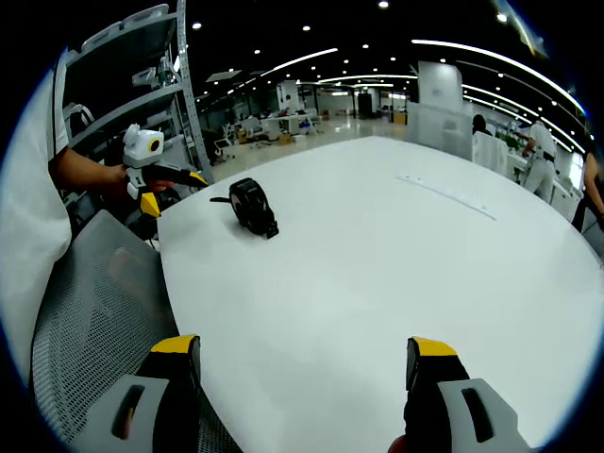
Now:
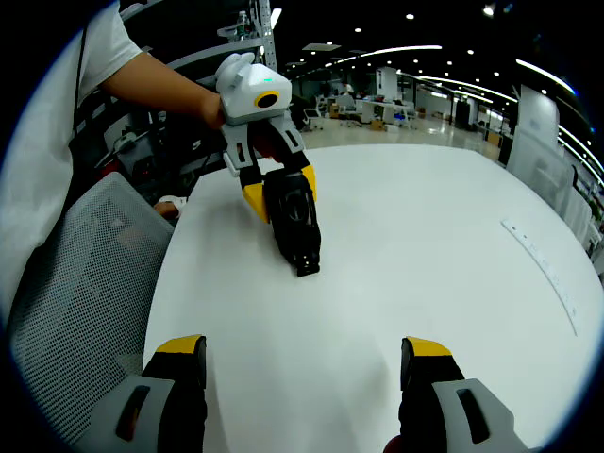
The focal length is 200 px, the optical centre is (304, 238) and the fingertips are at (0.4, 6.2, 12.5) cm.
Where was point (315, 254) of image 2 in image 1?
[274, 225]
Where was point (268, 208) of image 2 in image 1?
[237, 206]
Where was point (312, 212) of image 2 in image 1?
[265, 201]
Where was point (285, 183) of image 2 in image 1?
[245, 185]
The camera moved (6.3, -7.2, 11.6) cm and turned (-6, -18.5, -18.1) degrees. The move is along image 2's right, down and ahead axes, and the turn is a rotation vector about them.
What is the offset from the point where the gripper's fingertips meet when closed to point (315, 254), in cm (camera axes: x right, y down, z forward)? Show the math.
Same point in image 1: (274, 225)
Lens distortion: small
With the camera's turn undone = (274, 225) rotated by (6, 18.5, 18.1) degrees = (347, 205)
Shift in y = 205 - 254 = -49 px
Pixels from centre = 205 - 238 = -33 px
Depth = (focal length * move down - pixels from centre * move ahead) / shift = (200 * (-7.2) - (-33) * 11.6) / (-49) = (-1440 - (-382.8)) / (-49) = -1057.2 / (-49) = 21.6 cm
Right of the camera = (x - centre x) * depth / focal length = (315 - 304) * 21.6 / 200 = 1.2 cm
Down from the camera = (y - centre y) * depth / focal length = (254 - 238) * 21.6 / 200 = 1.7 cm
Offset = (right, down, depth) - fingertips = (1.2, 1.7, 21.6) - (0.4, 6.2, 12.5) = (0.8, -4.5, 9.1) cm
Between the fingers? no
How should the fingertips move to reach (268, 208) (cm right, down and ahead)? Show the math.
Same point in image 1: (237, 206)
Lens distortion: small
With the camera's turn undone = (237, 206) rotated by (6, 18.5, 18.1) degrees = (318, 177)
Shift in x = 318 - 268 = 50 px
Pixels from centre = 318 - 304 = 14 px
Depth = (focal length * move right - pixels from centre * move ahead) / shift = (200 * 6.3 - 14 * 11.6) / 50 = (1260 - 162.4) / 50 = 1097.6 / 50 = 22.0 cm
Right of the camera = (x - centre x) * depth / focal length = (268 - 304) * 22.0 / 200 = -4.0 cm
Down from the camera = (y - centre y) * depth / focal length = (208 - 238) * 22.0 / 200 = -3.3 cm
Offset = (right, down, depth) - fingertips = (-4.0, -3.3, 22.0) - (0.4, 6.2, 12.5) = (-4.4, -9.5, 9.5) cm
Between the fingers? no
